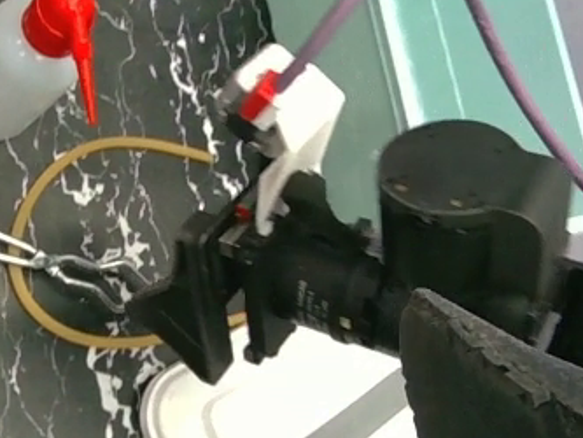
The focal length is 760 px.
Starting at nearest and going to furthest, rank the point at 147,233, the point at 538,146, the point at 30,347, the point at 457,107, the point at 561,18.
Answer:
1. the point at 30,347
2. the point at 147,233
3. the point at 538,146
4. the point at 457,107
5. the point at 561,18

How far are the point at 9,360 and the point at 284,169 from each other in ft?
0.759

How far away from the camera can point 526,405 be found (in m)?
0.098

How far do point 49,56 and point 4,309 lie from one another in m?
0.168

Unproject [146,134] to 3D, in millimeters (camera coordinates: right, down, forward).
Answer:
(-108, -63, 552)

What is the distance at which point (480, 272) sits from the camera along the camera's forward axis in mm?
313

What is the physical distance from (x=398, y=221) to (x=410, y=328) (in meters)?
0.167

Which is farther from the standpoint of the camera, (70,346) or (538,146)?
(538,146)

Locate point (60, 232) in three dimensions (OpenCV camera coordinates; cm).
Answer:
(-15.5, 0.9, 49.4)

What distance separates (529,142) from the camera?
67.3cm

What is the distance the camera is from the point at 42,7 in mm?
368

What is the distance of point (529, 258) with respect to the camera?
0.301 meters

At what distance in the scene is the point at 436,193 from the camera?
29.9 centimetres

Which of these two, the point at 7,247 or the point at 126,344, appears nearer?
the point at 7,247

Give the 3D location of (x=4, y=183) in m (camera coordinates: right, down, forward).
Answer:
(-0.188, -0.023, 0.476)

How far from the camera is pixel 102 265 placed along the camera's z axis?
505 millimetres

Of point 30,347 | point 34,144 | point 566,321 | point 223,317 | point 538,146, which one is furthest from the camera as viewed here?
point 538,146

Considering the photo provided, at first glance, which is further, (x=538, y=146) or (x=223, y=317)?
(x=538, y=146)

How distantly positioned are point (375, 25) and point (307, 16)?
0.303 ft

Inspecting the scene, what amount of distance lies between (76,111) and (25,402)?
0.659 ft

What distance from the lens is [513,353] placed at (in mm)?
111

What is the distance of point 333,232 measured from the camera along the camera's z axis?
37.4cm

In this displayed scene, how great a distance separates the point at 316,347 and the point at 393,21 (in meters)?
0.245
